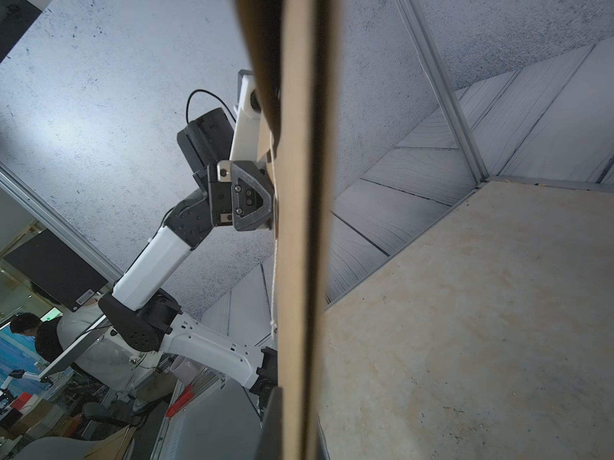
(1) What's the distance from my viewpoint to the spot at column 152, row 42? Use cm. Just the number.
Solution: 57.2
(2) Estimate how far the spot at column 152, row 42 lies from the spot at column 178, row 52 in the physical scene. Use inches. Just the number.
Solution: 2.2
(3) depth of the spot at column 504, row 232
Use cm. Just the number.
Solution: 58.7
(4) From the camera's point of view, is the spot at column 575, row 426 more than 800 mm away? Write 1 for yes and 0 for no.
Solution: 0
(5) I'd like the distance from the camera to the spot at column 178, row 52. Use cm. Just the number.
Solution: 58.8
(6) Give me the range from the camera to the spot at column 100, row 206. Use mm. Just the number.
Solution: 636
